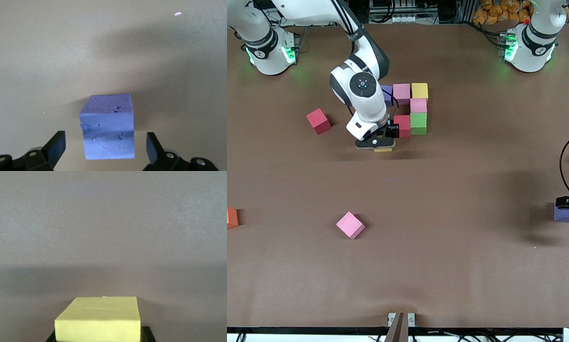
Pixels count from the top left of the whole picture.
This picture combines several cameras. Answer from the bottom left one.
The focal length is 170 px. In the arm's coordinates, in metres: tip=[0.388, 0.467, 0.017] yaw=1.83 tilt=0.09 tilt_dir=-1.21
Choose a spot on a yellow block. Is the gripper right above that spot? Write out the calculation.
Yellow block: at (99, 332)
Spot straight below the gripper: (103, 331)
Gap right in the image ~ 0.004 m
Gap up in the image ~ 0.020 m
Image right, in the arm's axes = (cos(yaw), sin(yaw)) = (cos(1.83), sin(1.83)) = (-0.256, 0.967)
Image up, in the arm's axes = (-sin(yaw), cos(yaw)) = (-0.967, -0.256)
Move = gap right * image right + gap up * image up = 0.004 * (-0.256, 0.967) + 0.020 * (-0.967, -0.256) = (-0.020, -0.001) m
Goal = tip + move = (0.388, 0.467) + (-0.020, -0.001) = (0.368, 0.466) m
Length of the move = sqrt((-0.020)**2 + (-0.001)**2) = 0.02002 m
Lined up (within 0.02 m)? 0.02002 >= 0.02, so no
